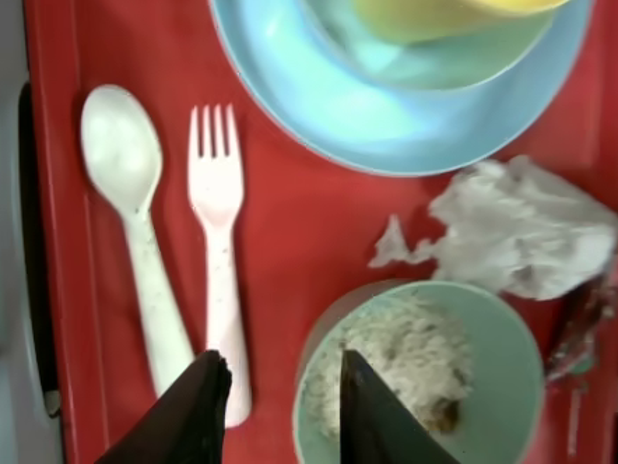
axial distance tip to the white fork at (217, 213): 12 cm.
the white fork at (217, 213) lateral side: Left.
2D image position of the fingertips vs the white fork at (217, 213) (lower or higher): Lower.
